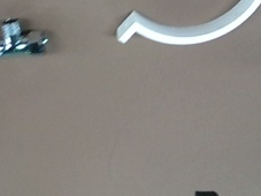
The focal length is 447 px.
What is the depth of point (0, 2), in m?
0.433
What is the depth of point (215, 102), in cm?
47.2
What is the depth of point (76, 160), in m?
0.500
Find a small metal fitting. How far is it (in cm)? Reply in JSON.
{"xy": [14, 43], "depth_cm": 43.3}
